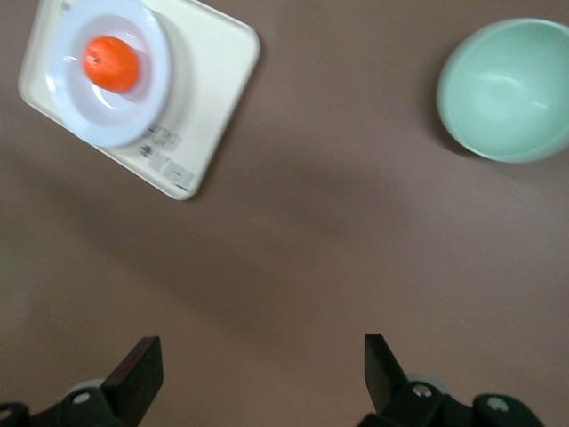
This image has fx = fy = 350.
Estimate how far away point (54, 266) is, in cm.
61.8
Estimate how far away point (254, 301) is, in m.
0.507
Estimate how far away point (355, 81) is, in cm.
43.0
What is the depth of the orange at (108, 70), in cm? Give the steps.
Physical size ≈ 7.2 cm
Edge pixels: (103, 88), (119, 39)
Apparent size = √((119 - 103)² + (88 - 39)²) = 52 px
Distance from the camera = focal length · physical size / apparent size = 350 · 7.2 / 52 = 48.5 cm
